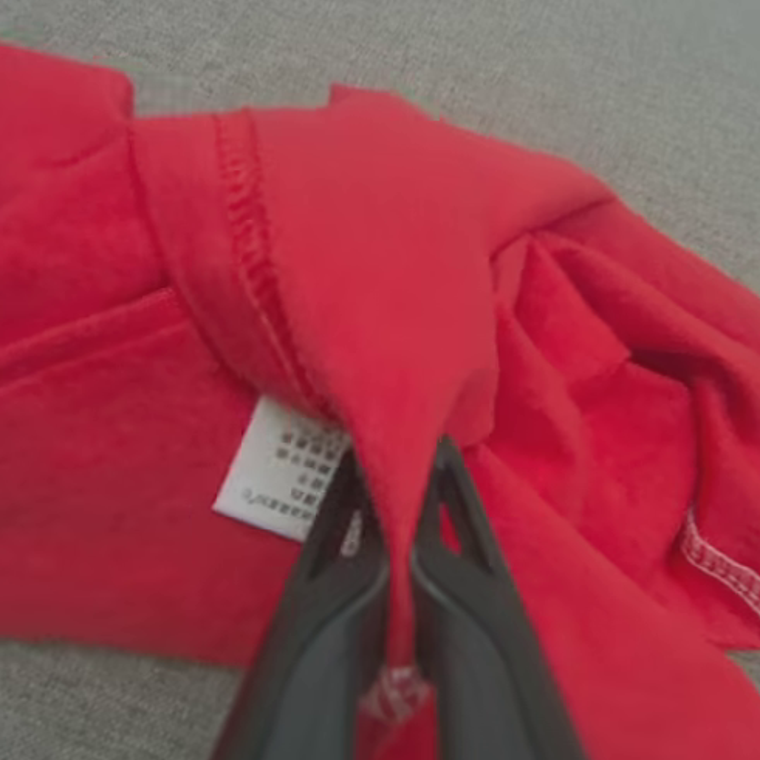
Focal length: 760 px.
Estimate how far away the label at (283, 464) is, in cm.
11.4
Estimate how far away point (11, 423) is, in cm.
10.9
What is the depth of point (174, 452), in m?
0.111
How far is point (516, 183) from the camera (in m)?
0.149
